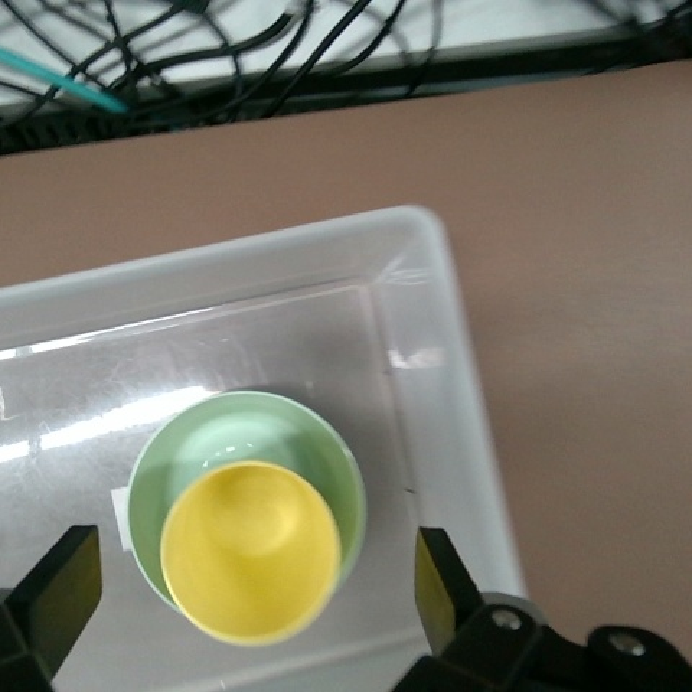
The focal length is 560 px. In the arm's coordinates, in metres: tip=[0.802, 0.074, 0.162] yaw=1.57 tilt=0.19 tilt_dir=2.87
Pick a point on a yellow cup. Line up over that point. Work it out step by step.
Yellow cup: at (251, 537)
Spot straight below the gripper: (261, 493)
Gap right in the picture ≈ -0.006 m
Gap up in the picture ≈ -0.023 m
Picture right, in the arm's axes = (cos(yaw), sin(yaw)) = (cos(1.57), sin(1.57)) = (0.001, 1.000)
Picture up, in the arm's axes = (-sin(yaw), cos(yaw)) = (-1.000, 0.001)
Move = gap right × picture right + gap up × picture up = -0.006 × (0.001, 1.000) + (-0.023) × (-1.000, 0.001) = (0.023, -0.006) m
Target = tip + move = (0.802, 0.074) + (0.023, -0.006) = (0.825, 0.068) m
Distance to move = √(0.023² + (-0.006)²) = 0.024 m
Lined up before the move (within 0.02 m)? 0.024 ≥ 0.02, so no
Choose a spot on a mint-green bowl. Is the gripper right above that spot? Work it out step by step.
Mint-green bowl: at (235, 426)
Spot straight below the gripper: (261, 493)
Gap right in the picture ≈ -0.015 m
Gap up in the picture ≈ 0.036 m
Picture right, in the arm's axes = (cos(yaw), sin(yaw)) = (cos(1.57), sin(1.57)) = (0.001, 1.000)
Picture up, in the arm's axes = (-sin(yaw), cos(yaw)) = (-1.000, 0.001)
Move = gap right × picture right + gap up × picture up = -0.015 × (0.001, 1.000) + 0.036 × (-1.000, 0.001) = (-0.036, -0.015) m
Target = tip + move = (0.802, 0.074) + (-0.036, -0.015) = (0.766, 0.059) m
Distance to move = √((-0.036)² + (-0.015)²) = 0.039 m
Lined up (within 0.02 m)? 0.039 ≥ 0.02, so no
